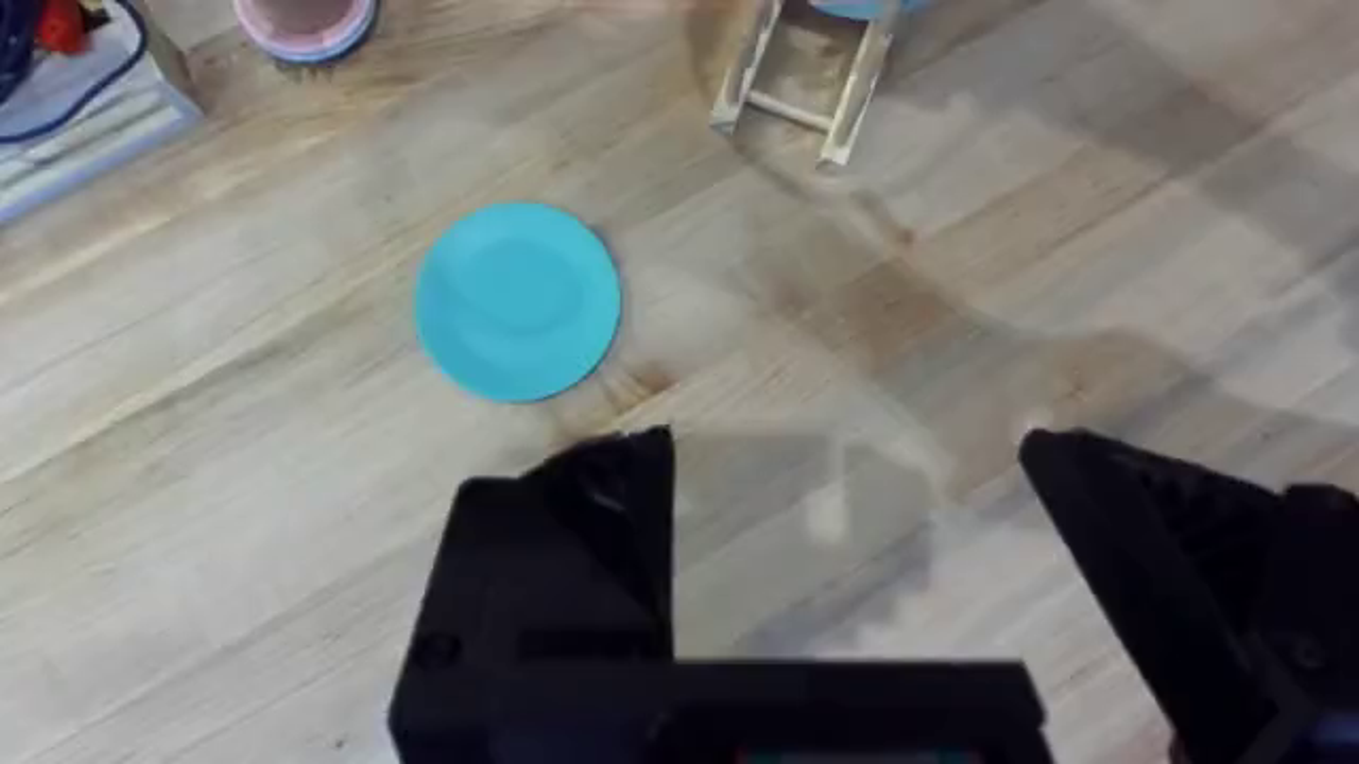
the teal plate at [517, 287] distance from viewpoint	17.3in
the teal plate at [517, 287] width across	4.5in
